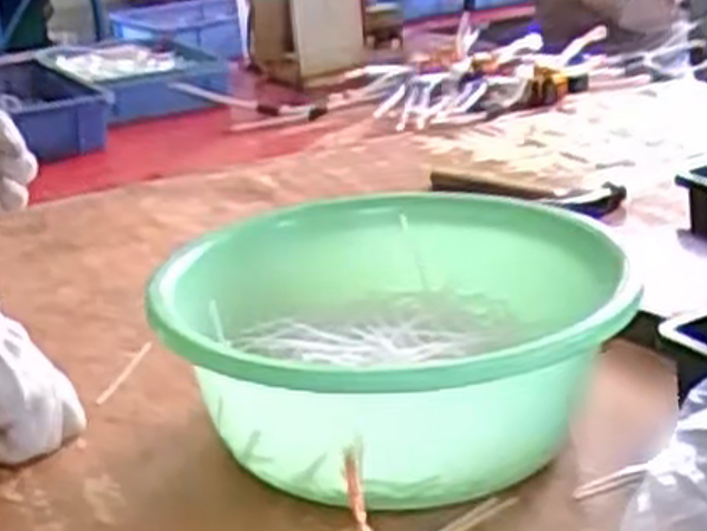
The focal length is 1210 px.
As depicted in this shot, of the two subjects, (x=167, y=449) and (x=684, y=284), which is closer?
(x=167, y=449)

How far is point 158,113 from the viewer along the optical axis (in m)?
1.772

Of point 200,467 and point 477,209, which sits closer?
point 200,467

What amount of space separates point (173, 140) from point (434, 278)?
36.90 inches

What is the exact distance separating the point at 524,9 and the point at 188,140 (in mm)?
1116

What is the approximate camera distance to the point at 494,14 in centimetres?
261.3

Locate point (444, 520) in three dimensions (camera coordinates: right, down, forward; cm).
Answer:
(5.3, 15.0, 72.3)

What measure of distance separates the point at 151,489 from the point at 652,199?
665 mm

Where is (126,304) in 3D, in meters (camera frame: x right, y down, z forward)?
(-0.201, 0.035, 1.069)

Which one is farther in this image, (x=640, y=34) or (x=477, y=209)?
(x=640, y=34)

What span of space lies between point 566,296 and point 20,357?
0.384 m

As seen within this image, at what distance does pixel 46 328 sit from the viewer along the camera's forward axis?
3.366 ft

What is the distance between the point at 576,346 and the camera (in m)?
0.675

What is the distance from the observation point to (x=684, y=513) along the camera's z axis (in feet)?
2.041

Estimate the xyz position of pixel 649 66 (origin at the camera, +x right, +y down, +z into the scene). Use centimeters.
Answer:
(43.6, -29.4, 179.3)

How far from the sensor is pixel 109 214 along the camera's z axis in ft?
4.223

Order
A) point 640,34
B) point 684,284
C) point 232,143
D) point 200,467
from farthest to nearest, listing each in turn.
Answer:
point 640,34 > point 232,143 > point 684,284 > point 200,467

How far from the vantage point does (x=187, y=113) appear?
1.754 meters

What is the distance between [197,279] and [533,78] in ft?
2.927

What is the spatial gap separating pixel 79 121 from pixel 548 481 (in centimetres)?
101.4

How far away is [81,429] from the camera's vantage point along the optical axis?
2.745 ft

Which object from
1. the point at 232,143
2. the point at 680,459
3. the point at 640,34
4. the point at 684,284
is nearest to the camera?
the point at 680,459

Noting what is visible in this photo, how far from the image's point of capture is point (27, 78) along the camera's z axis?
187.5 centimetres
